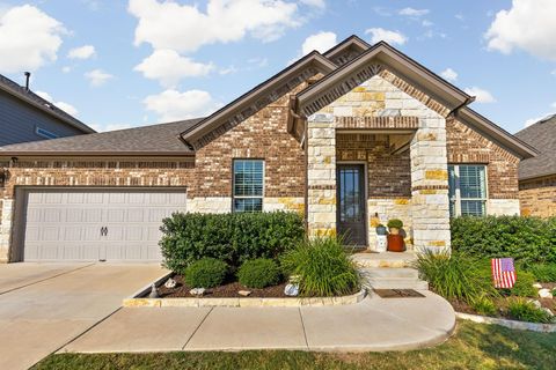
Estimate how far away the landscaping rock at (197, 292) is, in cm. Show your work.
Edges: (189, 291), (206, 291)
True size ≈ 33.9 cm
Apparent size = 206 - 189 = 17 px
Focal length ≈ 300 px
Depth = focal length × true size / apparent size = 300 × 33.9 / 17 = 598.2 cm
